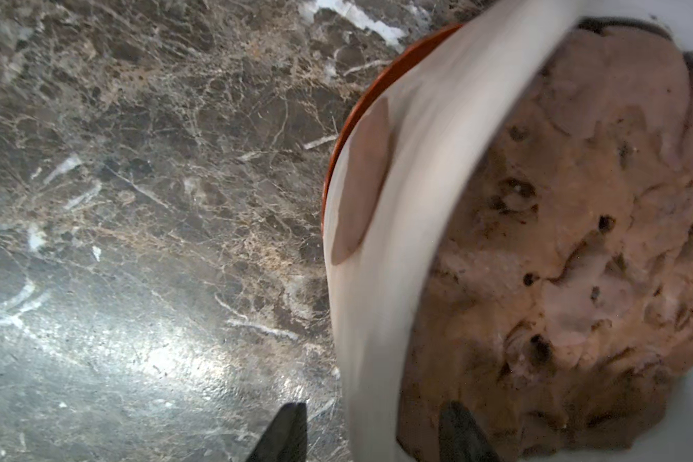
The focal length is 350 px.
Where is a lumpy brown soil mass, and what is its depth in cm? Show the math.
Position in the image: (573, 300)
Endpoints: (525, 455), (670, 40)
Size in pixels = sqrt((670 - 525)**2 + (455 - 40)**2) = 440 px
True size ~ 17.7 cm
Depth = focal length * true size / size in pixels = 350 * 17.7 / 440 = 14.1 cm
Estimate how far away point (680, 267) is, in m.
0.150
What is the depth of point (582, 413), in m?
0.166
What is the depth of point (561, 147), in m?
0.127
